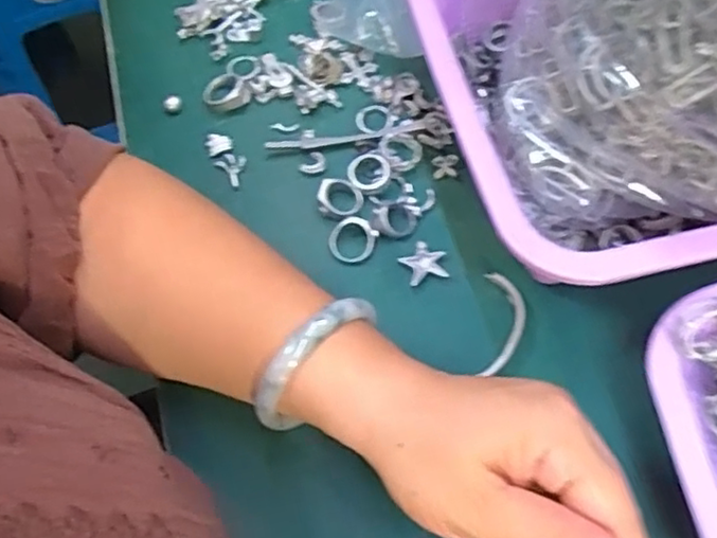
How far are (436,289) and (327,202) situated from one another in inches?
3.04

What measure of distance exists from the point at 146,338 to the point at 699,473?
241mm

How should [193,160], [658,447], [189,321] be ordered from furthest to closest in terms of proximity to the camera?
1. [193,160]
2. [658,447]
3. [189,321]

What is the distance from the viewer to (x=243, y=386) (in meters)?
0.313

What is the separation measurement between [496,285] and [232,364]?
0.145 meters

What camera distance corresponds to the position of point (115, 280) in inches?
11.74

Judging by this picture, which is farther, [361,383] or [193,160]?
[193,160]

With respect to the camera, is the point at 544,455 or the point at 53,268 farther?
the point at 53,268

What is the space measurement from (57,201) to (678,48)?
24.8 cm

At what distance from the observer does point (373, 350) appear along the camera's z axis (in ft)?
0.905

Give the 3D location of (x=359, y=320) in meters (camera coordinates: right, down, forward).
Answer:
(0.000, 0.022, 0.290)

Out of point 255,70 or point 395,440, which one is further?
point 255,70

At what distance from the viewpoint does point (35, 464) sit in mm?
210

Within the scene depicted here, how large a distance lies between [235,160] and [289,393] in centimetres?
17.2

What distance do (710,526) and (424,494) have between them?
0.122 m

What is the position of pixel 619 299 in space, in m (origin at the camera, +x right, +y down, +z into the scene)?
(0.133, 0.015, 0.348)

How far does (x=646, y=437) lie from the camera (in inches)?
13.50

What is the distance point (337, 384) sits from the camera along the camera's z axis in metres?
0.268

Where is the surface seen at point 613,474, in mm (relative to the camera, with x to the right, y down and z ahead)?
(86, 69, 234)

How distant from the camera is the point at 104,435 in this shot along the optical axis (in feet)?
0.808

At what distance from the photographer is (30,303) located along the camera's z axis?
27.6 cm

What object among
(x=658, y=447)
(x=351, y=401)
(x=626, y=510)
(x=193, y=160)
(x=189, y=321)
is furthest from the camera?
(x=193, y=160)

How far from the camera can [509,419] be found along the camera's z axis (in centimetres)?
23.9
